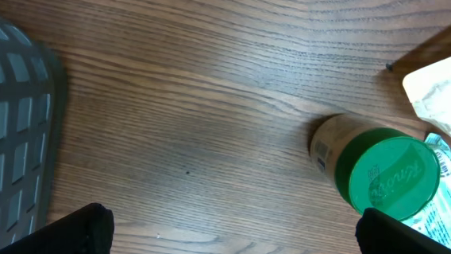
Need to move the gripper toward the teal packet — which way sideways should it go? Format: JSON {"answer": "right"}
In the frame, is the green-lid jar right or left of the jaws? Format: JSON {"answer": "right"}
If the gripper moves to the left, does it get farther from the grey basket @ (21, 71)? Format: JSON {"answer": false}
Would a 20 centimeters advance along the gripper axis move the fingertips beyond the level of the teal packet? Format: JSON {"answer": true}
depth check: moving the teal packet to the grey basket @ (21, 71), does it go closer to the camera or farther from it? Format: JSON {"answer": "closer"}
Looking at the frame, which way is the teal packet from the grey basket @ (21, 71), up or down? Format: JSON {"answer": "down"}
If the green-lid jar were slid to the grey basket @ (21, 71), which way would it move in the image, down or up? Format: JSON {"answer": "up"}
